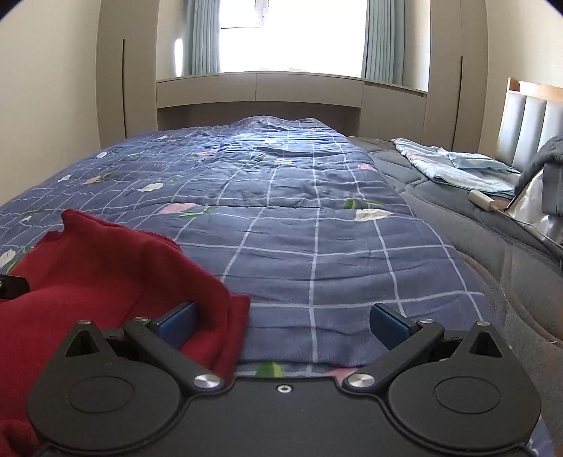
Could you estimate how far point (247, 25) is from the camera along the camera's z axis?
5.287ft

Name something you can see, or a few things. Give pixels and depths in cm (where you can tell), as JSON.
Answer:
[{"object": "garment", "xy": [99, 267], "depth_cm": 15.0}, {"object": "light blue cloth", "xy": [454, 169]}, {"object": "quilt", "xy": [317, 239], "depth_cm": 25.6}, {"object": "padded headboard", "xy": [528, 130]}]

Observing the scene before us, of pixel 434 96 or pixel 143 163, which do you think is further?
pixel 434 96

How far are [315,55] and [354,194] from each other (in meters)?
1.97

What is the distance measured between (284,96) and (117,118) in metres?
1.21

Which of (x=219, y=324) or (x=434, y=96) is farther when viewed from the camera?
(x=434, y=96)

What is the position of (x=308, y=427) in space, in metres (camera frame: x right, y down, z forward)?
(0.004, 0.036, 0.042)

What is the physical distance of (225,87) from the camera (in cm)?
142.2

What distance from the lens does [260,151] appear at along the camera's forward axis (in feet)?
1.87

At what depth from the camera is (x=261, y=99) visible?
1.47m

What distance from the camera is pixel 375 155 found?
790 mm

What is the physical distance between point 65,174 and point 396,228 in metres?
0.81

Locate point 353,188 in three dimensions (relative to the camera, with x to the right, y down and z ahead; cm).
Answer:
(10.2, -8.2, 38.4)

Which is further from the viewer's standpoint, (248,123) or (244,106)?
(244,106)

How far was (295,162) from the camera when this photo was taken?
1.642ft

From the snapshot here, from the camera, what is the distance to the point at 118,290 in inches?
5.68

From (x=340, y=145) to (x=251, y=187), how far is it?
369mm

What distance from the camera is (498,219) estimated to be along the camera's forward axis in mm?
418
